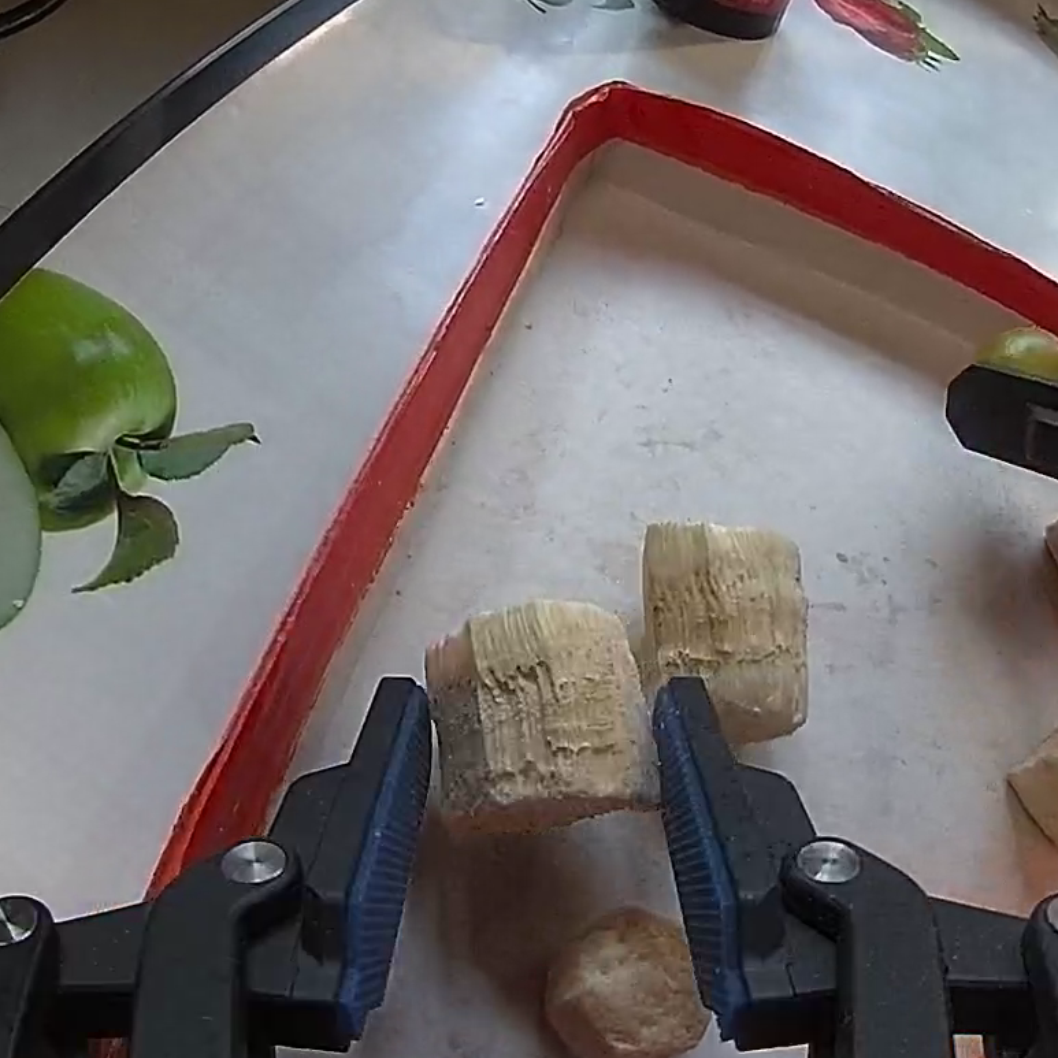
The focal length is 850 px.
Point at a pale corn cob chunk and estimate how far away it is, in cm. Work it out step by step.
Pixel: (538, 708)
Edges: (514, 606), (555, 827)
Span in pixels = √((555 − 514)² + (827 − 606)²) = 225 px
True span ≈ 3.1 cm
Depth = focal length × true span ÷ span in pixels = 850 × 3.1 ÷ 225 = 11.7 cm
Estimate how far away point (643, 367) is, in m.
0.186
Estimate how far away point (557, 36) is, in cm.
25.3
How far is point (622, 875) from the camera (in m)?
0.129
